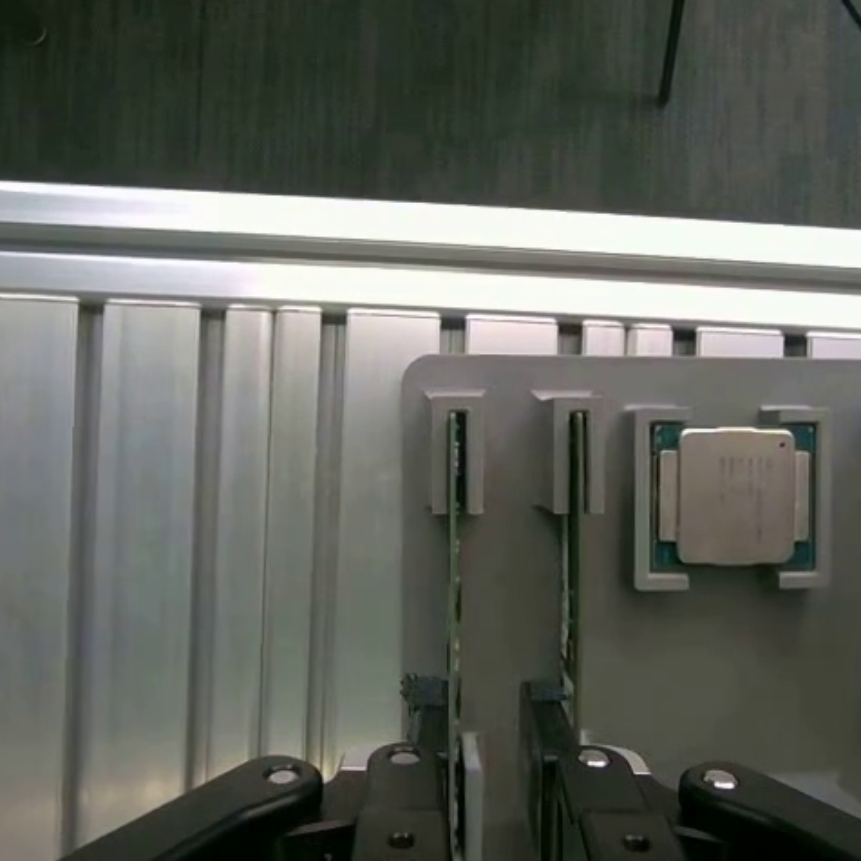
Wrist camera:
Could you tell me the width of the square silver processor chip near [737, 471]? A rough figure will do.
4 cm

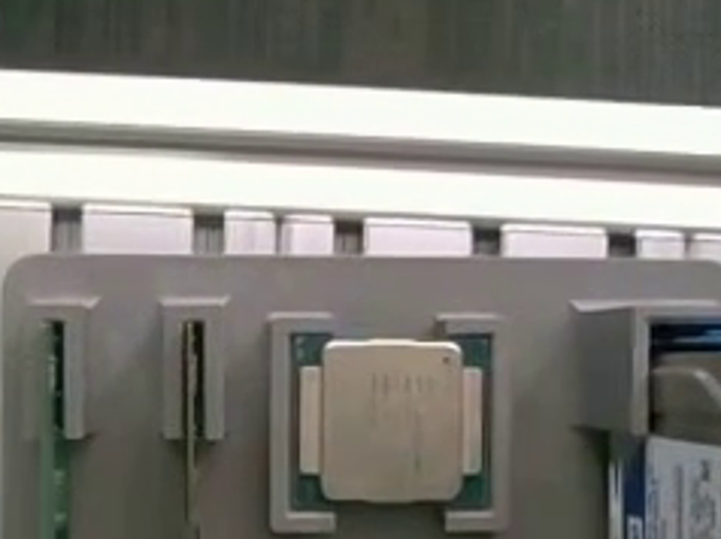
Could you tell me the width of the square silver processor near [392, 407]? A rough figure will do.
5 cm

